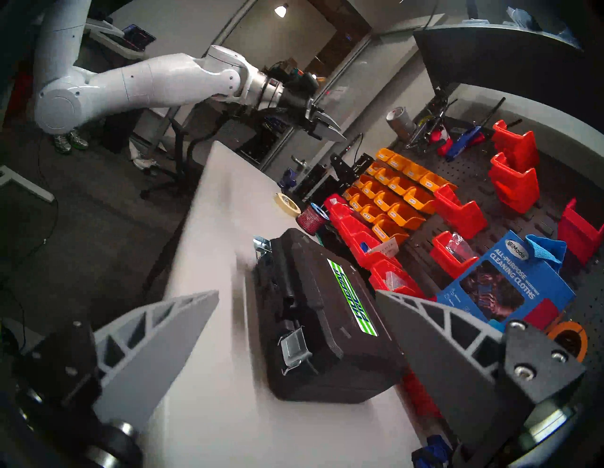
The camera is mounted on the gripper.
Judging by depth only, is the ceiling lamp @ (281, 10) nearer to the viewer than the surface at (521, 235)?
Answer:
No.
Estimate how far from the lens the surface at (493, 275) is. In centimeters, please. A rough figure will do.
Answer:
Roughly 38 centimeters.
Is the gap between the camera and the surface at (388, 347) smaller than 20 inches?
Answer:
Yes.
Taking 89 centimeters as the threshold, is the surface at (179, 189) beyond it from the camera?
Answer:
Yes.
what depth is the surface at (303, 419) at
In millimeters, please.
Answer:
Roughly 261 millimeters.
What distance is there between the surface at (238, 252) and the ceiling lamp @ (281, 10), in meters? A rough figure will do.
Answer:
Roughly 4.44 meters.
